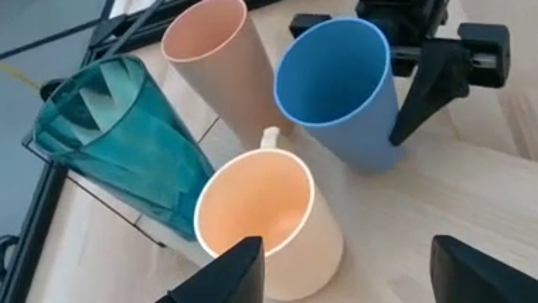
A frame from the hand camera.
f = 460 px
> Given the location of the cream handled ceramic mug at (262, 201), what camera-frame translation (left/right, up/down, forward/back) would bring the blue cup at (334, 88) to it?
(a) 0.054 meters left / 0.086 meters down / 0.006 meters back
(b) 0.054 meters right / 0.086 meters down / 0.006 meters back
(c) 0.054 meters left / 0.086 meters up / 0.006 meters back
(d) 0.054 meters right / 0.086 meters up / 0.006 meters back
(a) 0.054 meters left / 0.086 meters down / 0.006 meters back
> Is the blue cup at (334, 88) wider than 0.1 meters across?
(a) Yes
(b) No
(b) No
